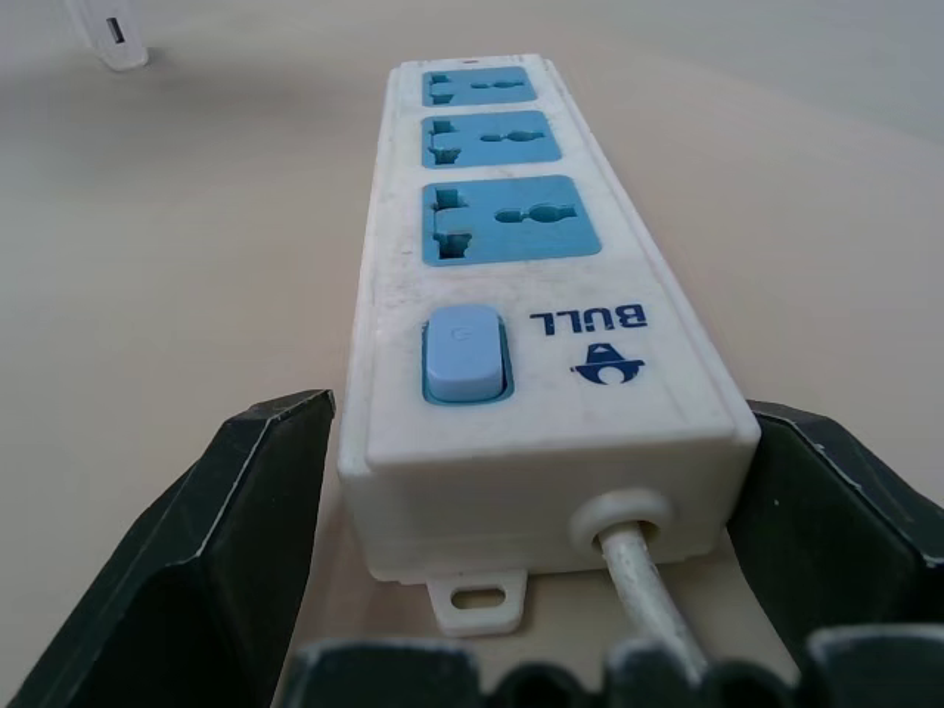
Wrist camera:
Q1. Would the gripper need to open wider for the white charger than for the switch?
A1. yes

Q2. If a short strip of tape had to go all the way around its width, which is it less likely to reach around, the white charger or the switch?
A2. the white charger

